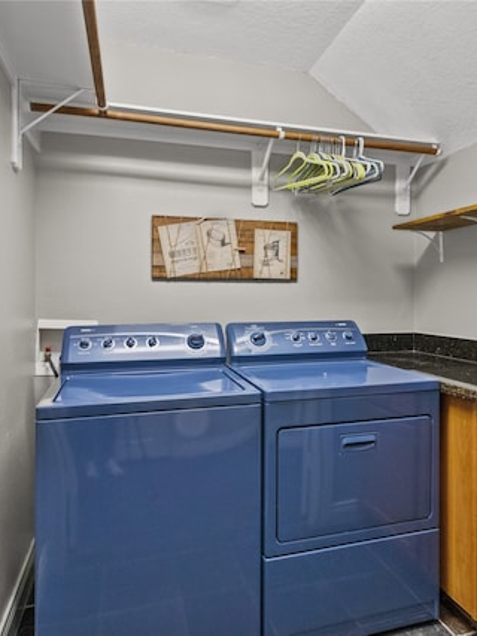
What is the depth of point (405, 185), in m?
2.627
